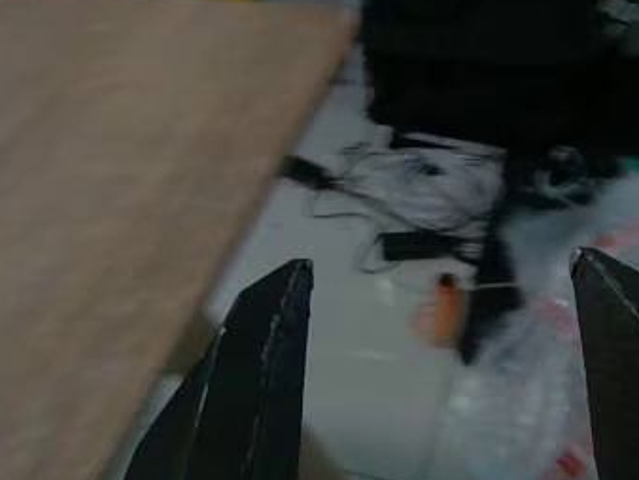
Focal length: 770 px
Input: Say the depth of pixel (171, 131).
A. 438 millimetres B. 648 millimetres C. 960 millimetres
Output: A. 438 millimetres
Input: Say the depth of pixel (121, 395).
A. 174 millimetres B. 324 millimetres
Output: B. 324 millimetres
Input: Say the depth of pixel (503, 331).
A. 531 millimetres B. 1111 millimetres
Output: B. 1111 millimetres
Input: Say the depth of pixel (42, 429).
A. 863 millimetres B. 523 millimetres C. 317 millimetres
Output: C. 317 millimetres
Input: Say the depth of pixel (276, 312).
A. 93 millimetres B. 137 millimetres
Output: A. 93 millimetres
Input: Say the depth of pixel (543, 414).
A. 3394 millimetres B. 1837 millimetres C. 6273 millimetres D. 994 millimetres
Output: D. 994 millimetres
